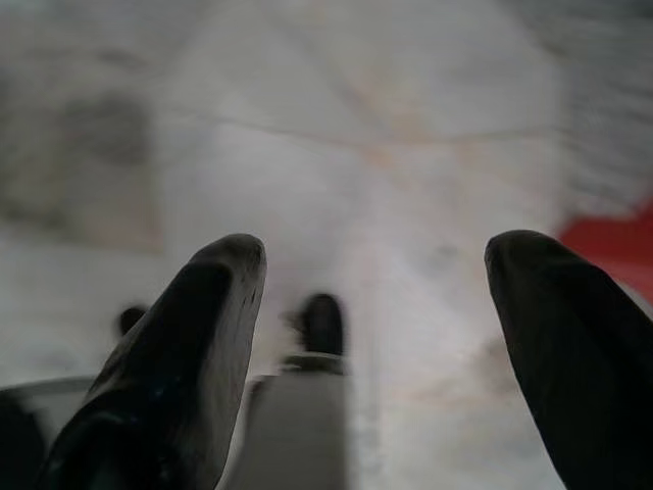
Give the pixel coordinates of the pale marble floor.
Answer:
(388, 134)

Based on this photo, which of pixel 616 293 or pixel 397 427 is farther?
pixel 397 427

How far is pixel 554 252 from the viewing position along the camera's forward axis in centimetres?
8.4

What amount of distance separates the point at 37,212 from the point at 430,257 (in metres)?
0.724

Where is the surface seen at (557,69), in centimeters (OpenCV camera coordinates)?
(42.5, -31.6, 75.9)

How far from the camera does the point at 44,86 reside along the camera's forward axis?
757 mm

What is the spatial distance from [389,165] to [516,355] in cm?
61.0

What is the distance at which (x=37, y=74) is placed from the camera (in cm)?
75.6

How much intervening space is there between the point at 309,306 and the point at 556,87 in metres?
0.603

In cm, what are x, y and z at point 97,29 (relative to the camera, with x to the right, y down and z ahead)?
(-41.4, -38.3, 74.2)

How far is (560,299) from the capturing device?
6.9 cm

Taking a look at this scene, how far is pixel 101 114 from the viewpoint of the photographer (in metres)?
0.753

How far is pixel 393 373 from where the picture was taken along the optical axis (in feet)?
2.496

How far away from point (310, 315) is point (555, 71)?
0.630 meters

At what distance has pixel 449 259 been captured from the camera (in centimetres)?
70.8

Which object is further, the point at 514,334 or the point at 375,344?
the point at 375,344

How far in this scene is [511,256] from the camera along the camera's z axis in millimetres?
89
